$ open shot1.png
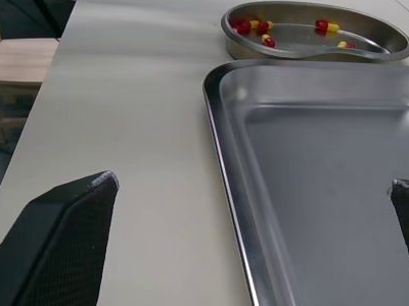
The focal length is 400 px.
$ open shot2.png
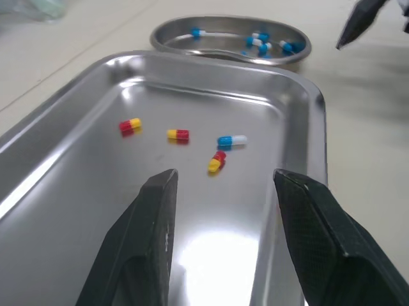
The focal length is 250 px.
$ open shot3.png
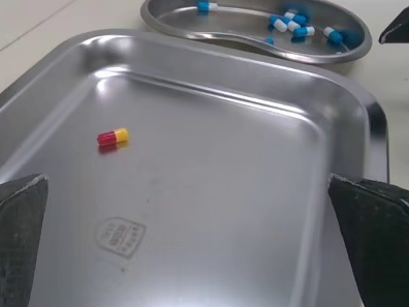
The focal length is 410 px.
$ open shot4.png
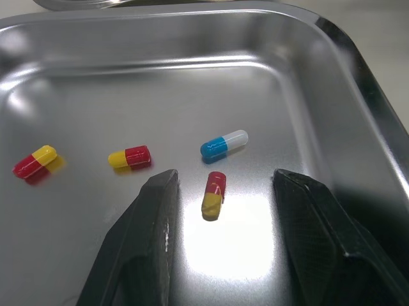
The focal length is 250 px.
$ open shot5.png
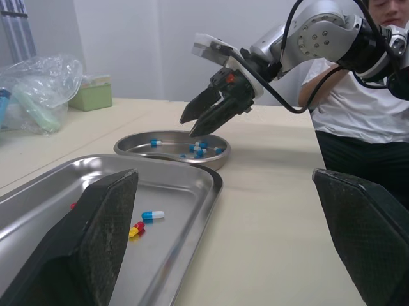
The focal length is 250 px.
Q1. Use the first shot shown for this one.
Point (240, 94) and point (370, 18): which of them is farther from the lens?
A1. point (370, 18)

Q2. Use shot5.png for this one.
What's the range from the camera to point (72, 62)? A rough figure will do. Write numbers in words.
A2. six hundred forty-five millimetres

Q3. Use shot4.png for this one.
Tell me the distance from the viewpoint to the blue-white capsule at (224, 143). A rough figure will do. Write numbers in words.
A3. one hundred eleven millimetres

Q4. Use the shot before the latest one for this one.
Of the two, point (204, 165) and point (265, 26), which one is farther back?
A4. point (265, 26)

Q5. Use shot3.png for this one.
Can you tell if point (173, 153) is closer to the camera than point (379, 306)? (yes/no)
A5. no

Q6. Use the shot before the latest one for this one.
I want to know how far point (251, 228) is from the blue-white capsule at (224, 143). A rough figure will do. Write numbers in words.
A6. thirty-eight millimetres

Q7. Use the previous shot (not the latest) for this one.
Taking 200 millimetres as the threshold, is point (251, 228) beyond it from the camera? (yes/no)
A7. no

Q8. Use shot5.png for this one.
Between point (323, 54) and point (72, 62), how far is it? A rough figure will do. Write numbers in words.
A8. six hundred three millimetres

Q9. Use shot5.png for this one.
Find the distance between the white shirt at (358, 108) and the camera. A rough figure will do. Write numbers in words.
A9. nine hundred thirty-nine millimetres

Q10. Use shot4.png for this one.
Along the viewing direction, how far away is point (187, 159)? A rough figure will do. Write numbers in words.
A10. one hundred fifteen millimetres

